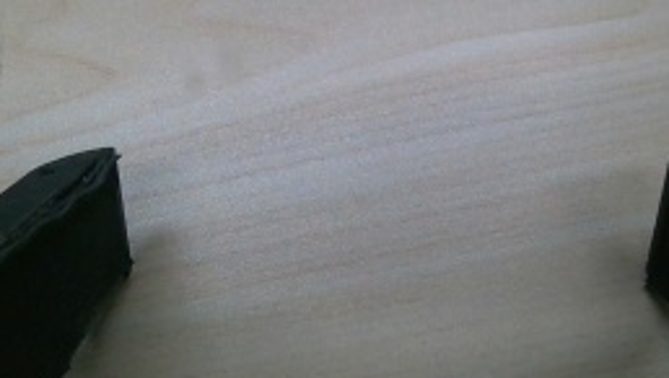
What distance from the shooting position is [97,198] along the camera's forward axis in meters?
0.078

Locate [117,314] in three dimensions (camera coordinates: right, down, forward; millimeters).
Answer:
(-37, 21, 98)

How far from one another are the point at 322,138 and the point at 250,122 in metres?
0.015

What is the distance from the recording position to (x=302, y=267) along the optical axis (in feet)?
0.329

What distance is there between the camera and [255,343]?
96 millimetres

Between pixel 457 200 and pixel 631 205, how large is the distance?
32 mm

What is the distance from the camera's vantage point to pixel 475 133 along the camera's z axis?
0.360ft

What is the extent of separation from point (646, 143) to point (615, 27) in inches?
1.11

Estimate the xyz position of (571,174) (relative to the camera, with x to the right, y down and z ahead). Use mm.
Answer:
(45, -3, 106)

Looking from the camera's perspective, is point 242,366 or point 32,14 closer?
point 242,366

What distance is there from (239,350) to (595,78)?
0.087m

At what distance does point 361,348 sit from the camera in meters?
0.095

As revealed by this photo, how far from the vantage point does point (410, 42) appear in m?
0.118

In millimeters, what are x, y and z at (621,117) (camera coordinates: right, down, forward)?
(57, -14, 111)

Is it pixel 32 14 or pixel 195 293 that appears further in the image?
pixel 32 14

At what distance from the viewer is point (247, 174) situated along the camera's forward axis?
10.7 cm

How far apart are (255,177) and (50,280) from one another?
44 millimetres

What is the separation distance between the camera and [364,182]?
106 millimetres

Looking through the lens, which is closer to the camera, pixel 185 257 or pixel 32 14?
pixel 185 257

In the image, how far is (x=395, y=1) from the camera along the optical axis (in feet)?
0.401
